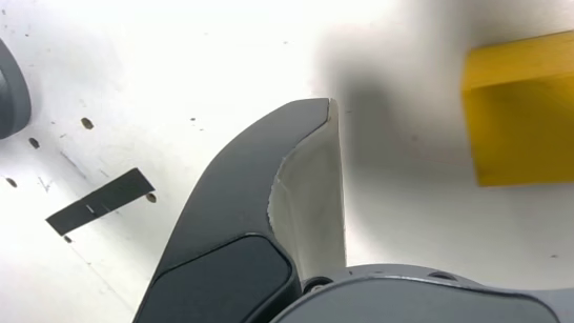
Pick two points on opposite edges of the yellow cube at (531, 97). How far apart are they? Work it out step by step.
Physical span ≈ 5.4 cm
Opposite edges: (526, 39), (540, 184)
Span in pixels = sqrt((540 - 526)^2 + (184 - 39)^2) = 146 px
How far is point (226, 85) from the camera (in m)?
0.22
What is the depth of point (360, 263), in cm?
25.1
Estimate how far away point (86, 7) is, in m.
0.22
